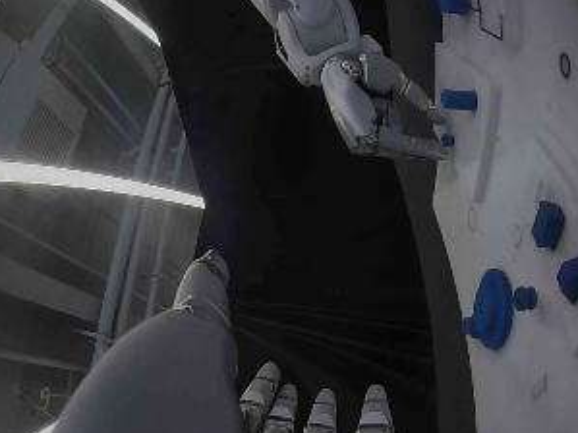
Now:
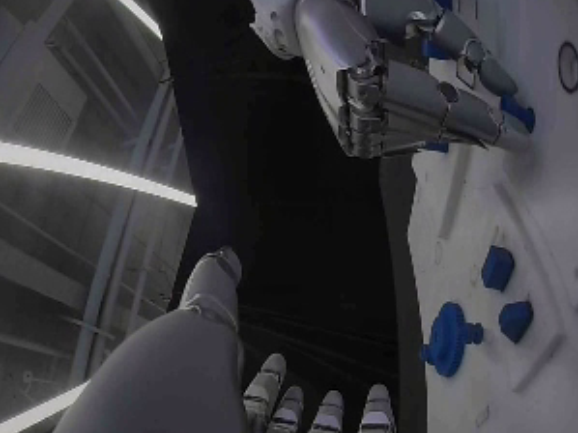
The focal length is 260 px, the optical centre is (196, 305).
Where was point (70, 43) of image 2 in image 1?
[66, 58]
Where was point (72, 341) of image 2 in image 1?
[88, 353]
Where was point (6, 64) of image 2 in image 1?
[4, 85]
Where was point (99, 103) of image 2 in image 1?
[100, 114]
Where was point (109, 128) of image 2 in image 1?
[111, 138]
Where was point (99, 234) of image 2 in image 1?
[109, 245]
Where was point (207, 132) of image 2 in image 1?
[211, 130]
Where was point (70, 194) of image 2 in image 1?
[77, 207]
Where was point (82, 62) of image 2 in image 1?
[79, 76]
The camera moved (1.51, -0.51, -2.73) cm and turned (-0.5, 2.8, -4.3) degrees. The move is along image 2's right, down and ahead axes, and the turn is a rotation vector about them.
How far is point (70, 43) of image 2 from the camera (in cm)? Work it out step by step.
Match in image 1: (66, 58)
Lens distortion: too large to triangulate
Depth by eye ≈ 207.9 cm
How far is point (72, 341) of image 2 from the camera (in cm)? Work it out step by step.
Match in image 1: (88, 353)
Lens distortion: too large to triangulate
Depth by eye ≈ 254.9 cm
